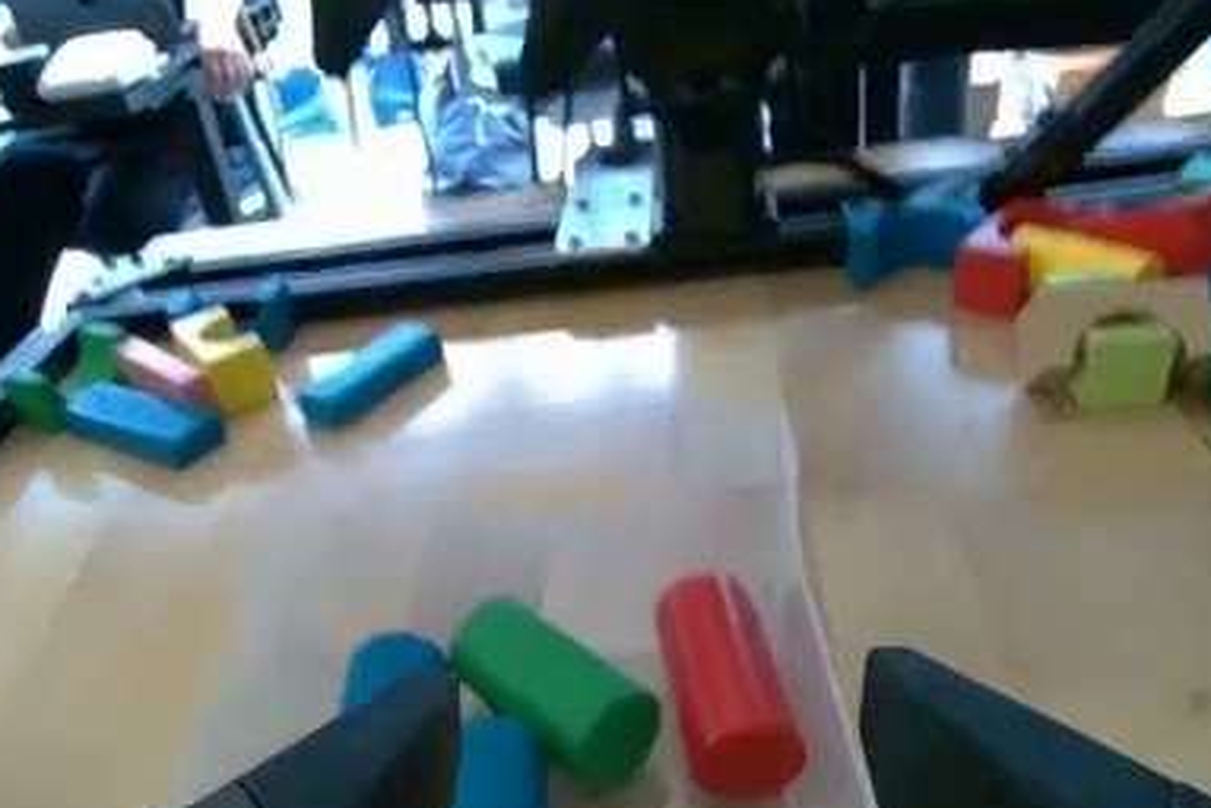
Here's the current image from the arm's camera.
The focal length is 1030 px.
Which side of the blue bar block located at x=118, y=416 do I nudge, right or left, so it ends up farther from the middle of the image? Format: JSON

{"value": "right"}

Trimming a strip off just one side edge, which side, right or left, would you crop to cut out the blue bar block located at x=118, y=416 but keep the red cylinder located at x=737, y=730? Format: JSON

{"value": "left"}

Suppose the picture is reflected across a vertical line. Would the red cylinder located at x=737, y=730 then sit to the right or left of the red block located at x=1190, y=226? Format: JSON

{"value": "right"}

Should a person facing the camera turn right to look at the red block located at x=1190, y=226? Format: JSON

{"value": "no"}

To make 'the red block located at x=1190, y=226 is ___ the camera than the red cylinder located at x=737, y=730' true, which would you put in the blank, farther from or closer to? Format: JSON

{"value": "farther from"}

